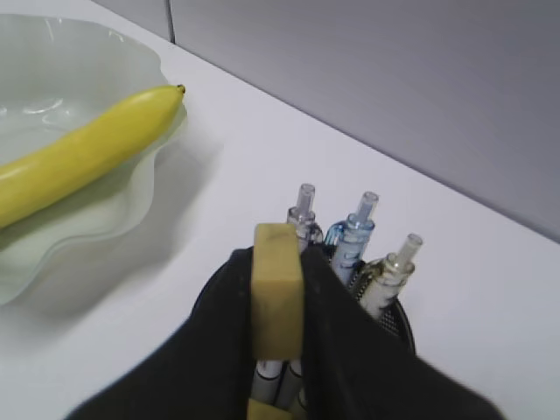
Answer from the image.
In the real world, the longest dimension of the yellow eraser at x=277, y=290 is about 3.8cm.
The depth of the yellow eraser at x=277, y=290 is 9.6cm.
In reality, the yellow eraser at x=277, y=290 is 1.2cm wide.
